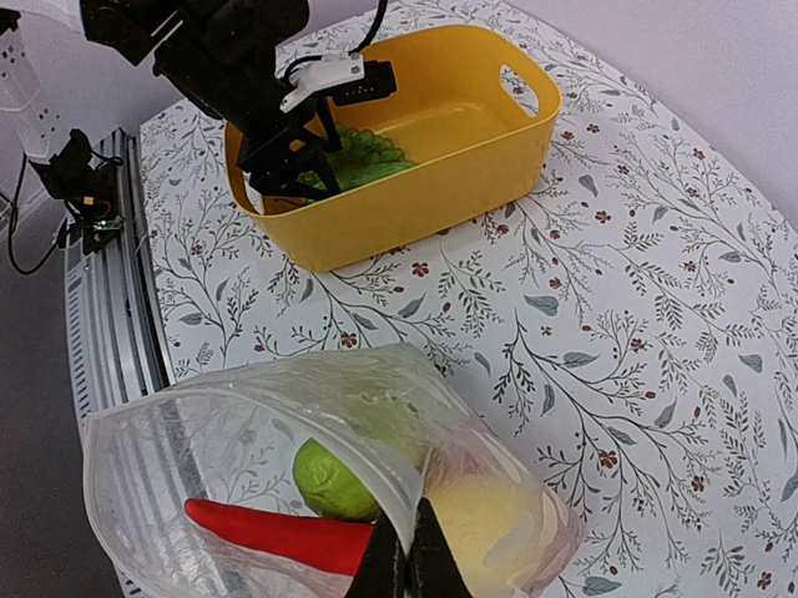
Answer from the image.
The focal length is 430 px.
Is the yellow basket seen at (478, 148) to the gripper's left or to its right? Right.
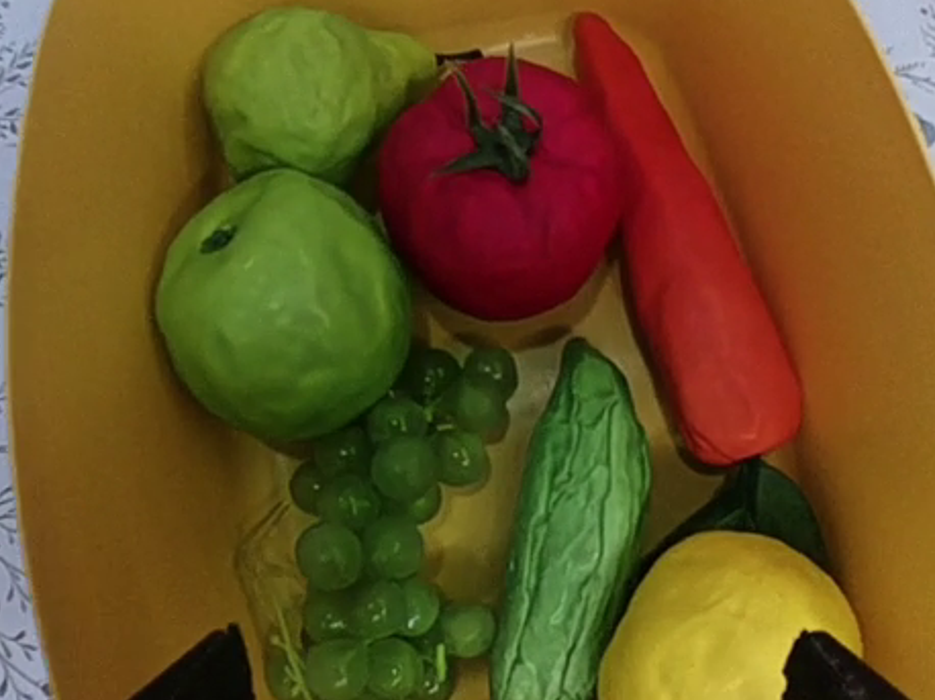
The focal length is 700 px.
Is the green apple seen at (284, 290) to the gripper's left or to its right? Left.
